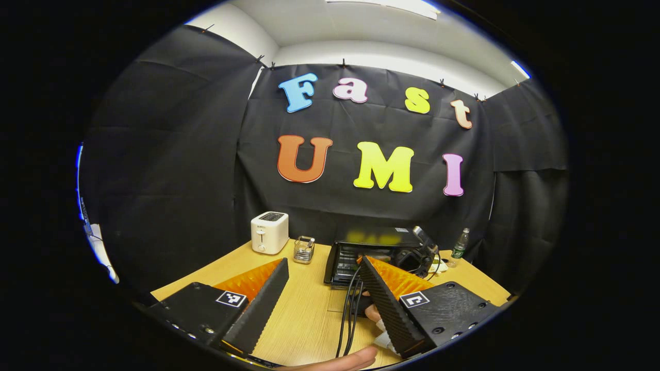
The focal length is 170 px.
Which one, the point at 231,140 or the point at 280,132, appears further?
the point at 280,132

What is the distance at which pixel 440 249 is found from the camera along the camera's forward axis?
2.544ft

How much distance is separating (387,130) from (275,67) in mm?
992

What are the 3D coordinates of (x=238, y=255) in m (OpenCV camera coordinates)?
(-0.336, 0.287, 0.506)

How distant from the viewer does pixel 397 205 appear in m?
0.822

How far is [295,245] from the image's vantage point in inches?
22.53

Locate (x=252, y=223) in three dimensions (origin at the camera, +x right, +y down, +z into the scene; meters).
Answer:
(-0.283, 0.150, 0.557)

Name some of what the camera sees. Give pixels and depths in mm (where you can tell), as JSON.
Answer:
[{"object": "small glass holder", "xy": [304, 250]}, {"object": "open oven", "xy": [371, 242], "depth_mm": 422}, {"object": "white toaster", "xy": [269, 232], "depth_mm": 557}, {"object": "bottle", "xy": [460, 243], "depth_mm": 483}, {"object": "wooden table", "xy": [309, 304], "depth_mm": 337}]

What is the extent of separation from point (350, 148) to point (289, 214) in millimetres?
526

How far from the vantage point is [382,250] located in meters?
0.405

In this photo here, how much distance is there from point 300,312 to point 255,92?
1.271 meters

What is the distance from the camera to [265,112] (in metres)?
0.863

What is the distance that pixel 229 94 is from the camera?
0.651 meters

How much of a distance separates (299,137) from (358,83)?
0.602 metres

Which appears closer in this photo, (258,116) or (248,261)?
(248,261)

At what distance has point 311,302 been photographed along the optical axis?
0.347 m

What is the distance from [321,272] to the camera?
1.671 feet

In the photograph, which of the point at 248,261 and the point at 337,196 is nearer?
the point at 248,261
